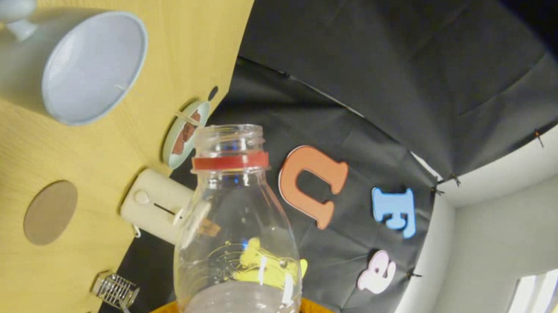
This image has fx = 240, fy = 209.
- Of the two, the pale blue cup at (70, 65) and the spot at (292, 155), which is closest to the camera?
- the pale blue cup at (70, 65)
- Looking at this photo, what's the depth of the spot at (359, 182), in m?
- about 1.107 metres
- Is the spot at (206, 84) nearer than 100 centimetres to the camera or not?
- yes
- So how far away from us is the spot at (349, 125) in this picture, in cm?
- about 114.2 centimetres
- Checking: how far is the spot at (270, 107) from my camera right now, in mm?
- about 999 millimetres
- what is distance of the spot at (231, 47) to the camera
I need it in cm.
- about 65.8 centimetres
